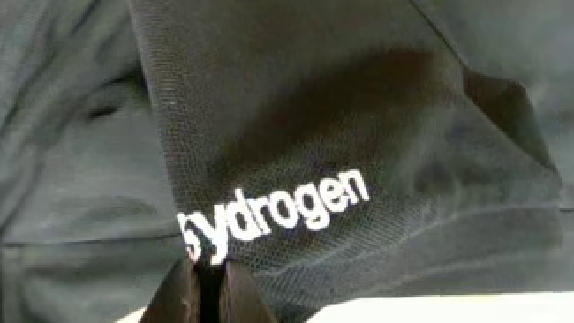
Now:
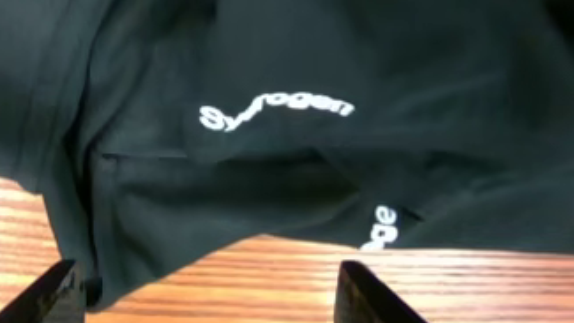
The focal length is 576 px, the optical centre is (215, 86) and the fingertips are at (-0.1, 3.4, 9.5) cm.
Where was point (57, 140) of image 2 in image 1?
out of view
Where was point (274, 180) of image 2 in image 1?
[159, 254]
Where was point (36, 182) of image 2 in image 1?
out of view
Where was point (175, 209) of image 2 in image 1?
[75, 286]
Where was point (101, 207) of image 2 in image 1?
[8, 290]
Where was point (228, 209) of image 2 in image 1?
[123, 282]
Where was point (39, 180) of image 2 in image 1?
out of view
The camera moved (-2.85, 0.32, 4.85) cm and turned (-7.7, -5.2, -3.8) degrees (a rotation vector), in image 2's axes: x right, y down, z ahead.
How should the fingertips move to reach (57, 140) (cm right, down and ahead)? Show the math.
In image 1: out of view, so can't triangulate
Depth by eye ~ 20.4 cm
Right of the camera = (x - centre x) * depth / focal length = (57 - 215) * 20.4 / 576 = -5.6 cm
Down from the camera = (y - centre y) * depth / focal length = (140 - 86) * 20.4 / 576 = 1.9 cm
Offset = (right, down, depth) - fingertips = (-5.6, 1.9, 20.4) - (-0.1, 3.4, 9.5) = (-5.5, -1.5, 10.9) cm
Is that point where the fingertips would close? no
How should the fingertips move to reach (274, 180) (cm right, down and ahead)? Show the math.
In image 1: (159, 254)
Lens distortion: small
Corrected for the turn = (159, 254) rotated by (7.7, 5.2, 3.8) degrees = (204, 170)
Parallax in x = 204 - 274 = -70 px
Pixels from centre = 204 - 215 = -11 px
Depth = (focal length * move right - pixels from centre * move ahead) / parallax = (576 * (-2.85) - (-11) * 4.85) / (-70) = (-1641.6 - (-53.35)) / (-70) = -1588.25 / (-70) = 22.7 cm
Right of the camera = (x - centre x) * depth / focal length = (274 - 215) * 22.7 / 576 = 2.3 cm
Down from the camera = (y - centre y) * depth / focal length = (180 - 86) * 22.7 / 576 = 3.7 cm
Offset = (right, down, depth) - fingertips = (2.3, 3.7, 22.7) - (-0.1, 3.4, 9.5) = (2.4, 0.3, 13.2) cm
Is that point where the fingertips would close? no
